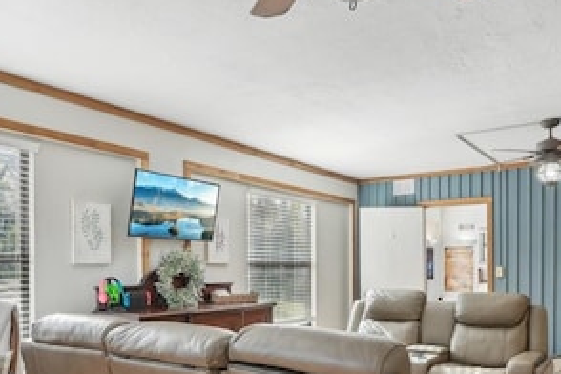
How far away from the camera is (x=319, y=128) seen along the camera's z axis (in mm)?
4864

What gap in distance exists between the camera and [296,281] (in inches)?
246

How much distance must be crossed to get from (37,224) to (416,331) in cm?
307

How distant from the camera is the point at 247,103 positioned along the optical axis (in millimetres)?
4171

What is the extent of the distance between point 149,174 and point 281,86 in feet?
4.20

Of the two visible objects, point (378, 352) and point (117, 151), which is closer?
point (378, 352)

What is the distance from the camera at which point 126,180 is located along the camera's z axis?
14.1 ft

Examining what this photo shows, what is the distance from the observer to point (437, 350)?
411 cm

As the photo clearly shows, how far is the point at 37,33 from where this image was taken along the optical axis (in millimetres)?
3028

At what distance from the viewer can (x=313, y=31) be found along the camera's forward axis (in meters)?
2.91

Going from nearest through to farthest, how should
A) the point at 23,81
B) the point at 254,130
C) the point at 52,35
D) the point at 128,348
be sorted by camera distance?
the point at 128,348, the point at 52,35, the point at 23,81, the point at 254,130

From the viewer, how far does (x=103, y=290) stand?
381 centimetres

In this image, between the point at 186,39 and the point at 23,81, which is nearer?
the point at 186,39

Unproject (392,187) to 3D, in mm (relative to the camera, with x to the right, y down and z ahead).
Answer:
(1556, 42, 7236)

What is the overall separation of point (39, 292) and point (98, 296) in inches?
15.6

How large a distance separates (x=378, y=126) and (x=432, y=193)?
2.50m

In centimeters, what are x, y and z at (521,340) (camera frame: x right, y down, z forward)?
(187, 119, 382)

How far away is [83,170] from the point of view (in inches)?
157

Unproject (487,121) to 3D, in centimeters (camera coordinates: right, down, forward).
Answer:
(178, -54, 451)

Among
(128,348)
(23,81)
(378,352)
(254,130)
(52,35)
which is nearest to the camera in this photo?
(378,352)

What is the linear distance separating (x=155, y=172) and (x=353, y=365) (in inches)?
129

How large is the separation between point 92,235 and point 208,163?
1.47 metres
